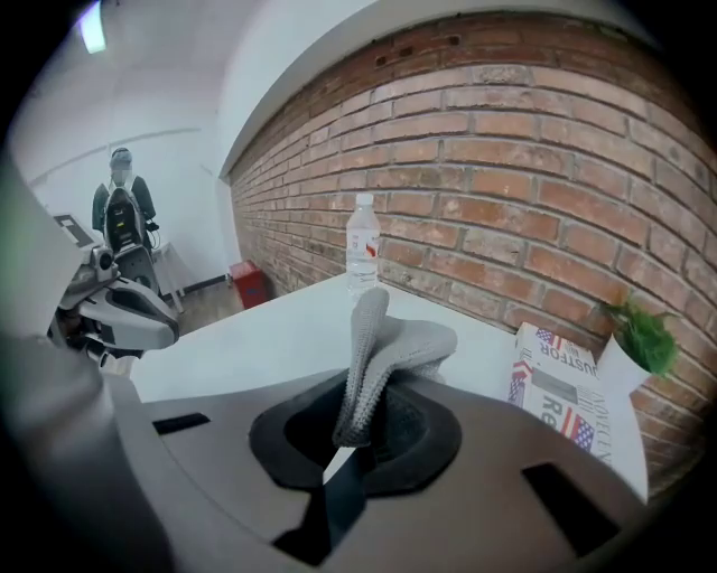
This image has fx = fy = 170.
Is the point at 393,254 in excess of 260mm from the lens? yes
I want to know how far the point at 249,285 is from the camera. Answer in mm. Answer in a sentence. The camera is separated from the point at 249,285 by 1110mm.
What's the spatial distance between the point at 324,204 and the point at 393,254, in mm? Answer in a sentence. The point at 324,204 and the point at 393,254 sit about 321mm from each other.
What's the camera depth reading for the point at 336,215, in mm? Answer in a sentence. The point at 336,215 appears at a camera distance of 529mm.
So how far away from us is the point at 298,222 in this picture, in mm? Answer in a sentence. The distance from the camera to the point at 298,222 is 706mm.
